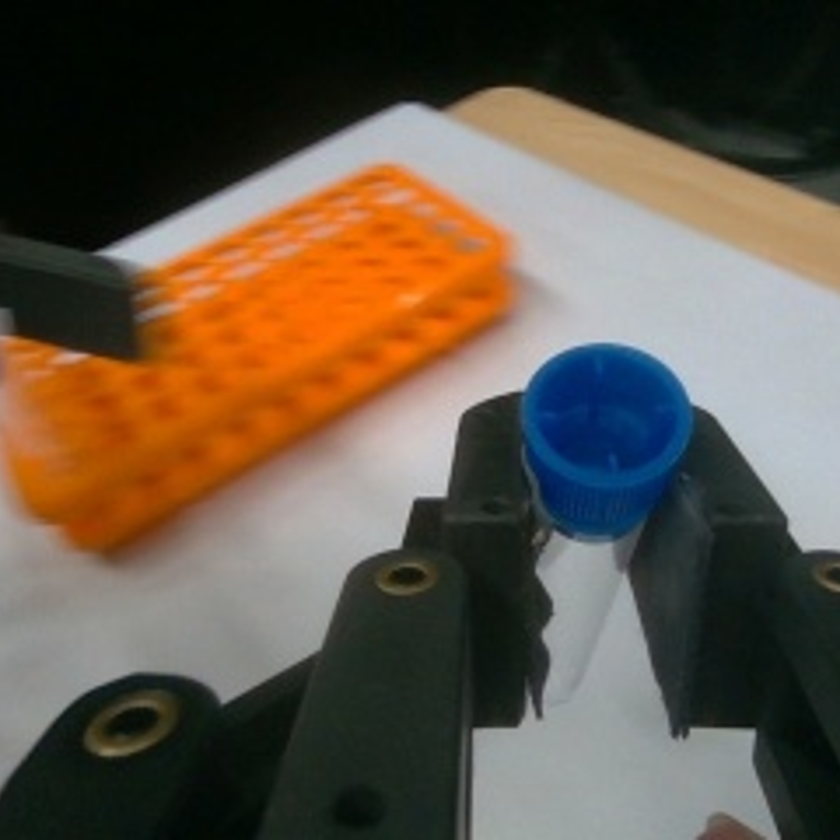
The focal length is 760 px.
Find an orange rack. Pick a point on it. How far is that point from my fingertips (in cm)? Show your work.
Where the fingertips would meet: at (566, 463), depth ≈ 11.2 cm
Orange rack: at (323, 299), depth ≈ 35.8 cm
Forward = object depth − fingertip depth = 35.8 − 11.2 = 24.6 cm
Right of the fingertips ≈ -9.5 cm
Down from the fingertips ≈ -6.3 cm
Total distance = √(forward² + right² + down²) = √(24.6² + (-9.5)² + (-6.3)²) = 27.1 cm
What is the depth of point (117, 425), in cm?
31.6
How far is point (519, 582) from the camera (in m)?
0.08
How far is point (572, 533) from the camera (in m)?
0.09
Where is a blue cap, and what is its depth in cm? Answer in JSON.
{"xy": [635, 400], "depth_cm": 8.0}
